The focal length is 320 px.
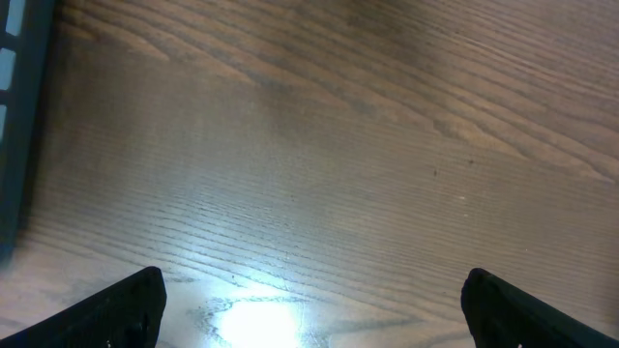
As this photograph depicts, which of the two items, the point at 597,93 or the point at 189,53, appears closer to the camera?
the point at 189,53

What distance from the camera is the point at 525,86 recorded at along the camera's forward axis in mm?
302

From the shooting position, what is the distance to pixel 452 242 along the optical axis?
1.010ft

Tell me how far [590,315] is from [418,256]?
0.210 meters

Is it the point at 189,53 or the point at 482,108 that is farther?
the point at 482,108

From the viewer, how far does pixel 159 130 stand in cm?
26.7

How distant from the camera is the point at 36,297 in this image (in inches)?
10.53

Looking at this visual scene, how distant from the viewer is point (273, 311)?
293 mm

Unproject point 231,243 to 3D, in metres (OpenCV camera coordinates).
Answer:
(-0.073, 0.061, 0.283)

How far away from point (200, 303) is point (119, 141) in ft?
0.521

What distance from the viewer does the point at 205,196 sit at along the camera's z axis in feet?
0.907

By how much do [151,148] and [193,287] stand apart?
0.129 meters

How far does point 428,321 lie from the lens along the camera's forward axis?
1.027 ft

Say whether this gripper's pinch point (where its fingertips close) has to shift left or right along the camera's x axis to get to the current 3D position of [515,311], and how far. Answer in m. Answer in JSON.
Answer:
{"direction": "right", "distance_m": 0.048}

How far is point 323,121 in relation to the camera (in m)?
0.282

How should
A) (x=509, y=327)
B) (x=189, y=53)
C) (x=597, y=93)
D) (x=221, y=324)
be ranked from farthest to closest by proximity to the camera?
(x=597, y=93)
(x=221, y=324)
(x=189, y=53)
(x=509, y=327)

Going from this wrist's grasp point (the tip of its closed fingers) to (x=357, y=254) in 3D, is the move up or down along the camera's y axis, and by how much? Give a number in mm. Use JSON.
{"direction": "down", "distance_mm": 42}

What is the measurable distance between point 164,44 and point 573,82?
38.4 cm

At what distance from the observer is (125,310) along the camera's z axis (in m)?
0.081

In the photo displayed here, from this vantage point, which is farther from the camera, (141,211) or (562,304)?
(562,304)

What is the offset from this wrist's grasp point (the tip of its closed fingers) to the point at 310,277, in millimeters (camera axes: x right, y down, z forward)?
(0, 63, 199)

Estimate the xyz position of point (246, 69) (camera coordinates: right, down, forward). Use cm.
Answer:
(-5.7, -9.1, 27.0)

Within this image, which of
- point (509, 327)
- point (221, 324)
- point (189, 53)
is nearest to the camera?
point (509, 327)

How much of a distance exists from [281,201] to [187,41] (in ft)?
0.521

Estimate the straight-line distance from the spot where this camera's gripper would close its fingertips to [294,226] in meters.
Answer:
0.194

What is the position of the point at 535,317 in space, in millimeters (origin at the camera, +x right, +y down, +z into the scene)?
(47, 30, 66)

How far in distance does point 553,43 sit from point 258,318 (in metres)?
0.386
